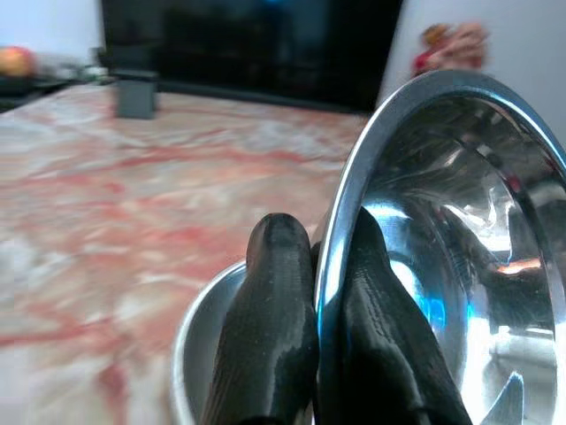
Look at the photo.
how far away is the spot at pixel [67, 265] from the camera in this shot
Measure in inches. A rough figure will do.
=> Roughly 11 inches
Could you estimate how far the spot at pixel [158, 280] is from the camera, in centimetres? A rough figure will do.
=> Roughly 28 centimetres
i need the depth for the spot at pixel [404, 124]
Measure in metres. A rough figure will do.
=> Roughly 0.09 metres
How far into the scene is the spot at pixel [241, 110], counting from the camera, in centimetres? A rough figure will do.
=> Roughly 81 centimetres
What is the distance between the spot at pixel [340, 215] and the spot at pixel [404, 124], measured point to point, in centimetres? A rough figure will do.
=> Roughly 3 centimetres
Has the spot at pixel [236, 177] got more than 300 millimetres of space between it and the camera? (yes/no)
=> Yes
